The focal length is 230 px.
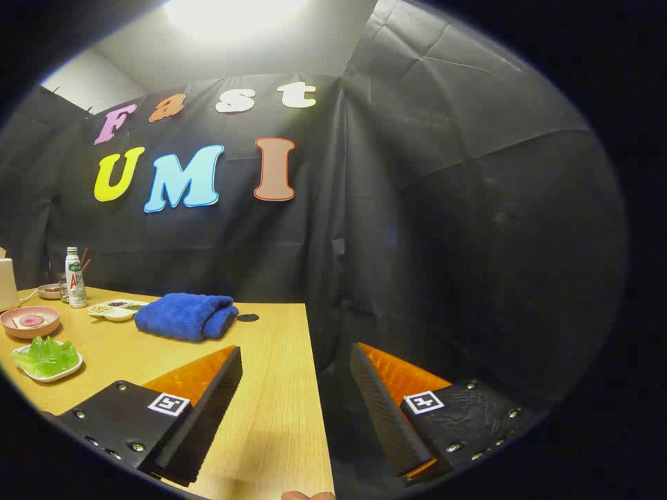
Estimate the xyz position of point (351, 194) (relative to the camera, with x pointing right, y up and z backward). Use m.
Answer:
(0.054, 0.175, -0.616)

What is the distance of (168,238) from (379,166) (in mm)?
659

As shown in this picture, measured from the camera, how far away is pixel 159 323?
269mm

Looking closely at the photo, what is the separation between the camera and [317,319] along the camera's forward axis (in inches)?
24.13

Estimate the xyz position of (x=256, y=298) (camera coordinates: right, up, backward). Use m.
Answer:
(-0.208, -0.153, -0.581)

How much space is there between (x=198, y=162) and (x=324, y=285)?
0.566 m

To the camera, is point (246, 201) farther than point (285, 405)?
Yes

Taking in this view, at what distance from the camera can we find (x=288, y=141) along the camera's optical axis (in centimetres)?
61.0

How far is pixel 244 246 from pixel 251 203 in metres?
0.136

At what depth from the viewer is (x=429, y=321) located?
48.3 cm

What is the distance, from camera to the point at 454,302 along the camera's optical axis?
45.9cm

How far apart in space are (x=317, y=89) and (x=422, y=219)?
2.002 feet

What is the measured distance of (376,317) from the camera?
1.795 feet

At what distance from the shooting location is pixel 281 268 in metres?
0.600

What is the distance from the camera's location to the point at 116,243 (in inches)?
18.87

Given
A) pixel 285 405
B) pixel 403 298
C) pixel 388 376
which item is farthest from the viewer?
pixel 403 298

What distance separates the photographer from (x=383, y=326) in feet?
1.745

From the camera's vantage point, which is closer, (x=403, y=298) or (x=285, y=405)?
(x=285, y=405)

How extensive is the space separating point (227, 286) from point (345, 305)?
1.089 ft

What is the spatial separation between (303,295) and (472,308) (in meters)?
0.439

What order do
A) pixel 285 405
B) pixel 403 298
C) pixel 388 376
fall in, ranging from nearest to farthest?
pixel 388 376 < pixel 285 405 < pixel 403 298

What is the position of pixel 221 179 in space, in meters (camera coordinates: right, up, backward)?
(-0.312, 0.239, -0.570)

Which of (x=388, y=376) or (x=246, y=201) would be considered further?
(x=246, y=201)
